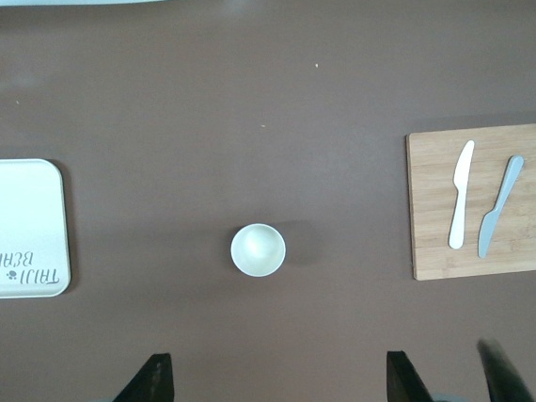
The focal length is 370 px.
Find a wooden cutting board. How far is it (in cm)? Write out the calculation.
Position in the image: (531, 241)
Edge pixels: (502, 126), (513, 271)
Span in pixels = √((513 − 502)² + (271 − 126)²) = 145 px
Real span ≈ 23.7 cm
Distance from the camera = focal length × real span / span in pixels = 370 × 23.7 / 145 = 60.5 cm
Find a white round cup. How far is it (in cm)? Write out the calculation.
Position in the image: (258, 249)
Edge pixels: (239, 269), (276, 231)
Span in pixels = √((276 − 239)² + (269 − 231)²) = 53 px
Real span ≈ 8.1 cm
Distance from the camera = focal length × real span / span in pixels = 370 × 8.1 / 53 = 56.5 cm
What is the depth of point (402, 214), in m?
0.60
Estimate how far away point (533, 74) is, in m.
0.58
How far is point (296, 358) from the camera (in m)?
0.62
